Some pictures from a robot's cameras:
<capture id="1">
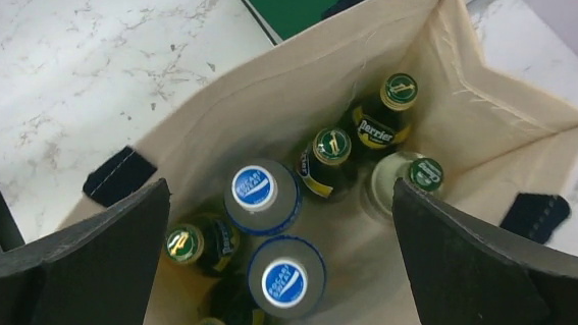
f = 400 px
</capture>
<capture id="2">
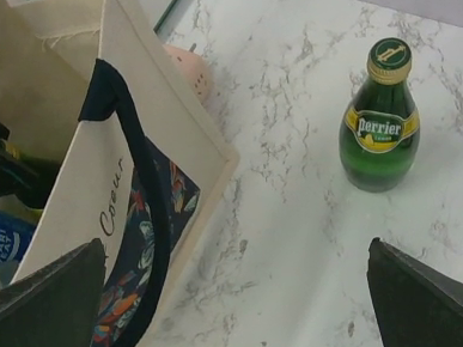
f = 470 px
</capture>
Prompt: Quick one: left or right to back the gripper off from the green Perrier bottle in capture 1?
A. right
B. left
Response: B

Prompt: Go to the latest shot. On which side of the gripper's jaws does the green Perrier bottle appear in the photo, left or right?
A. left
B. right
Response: B

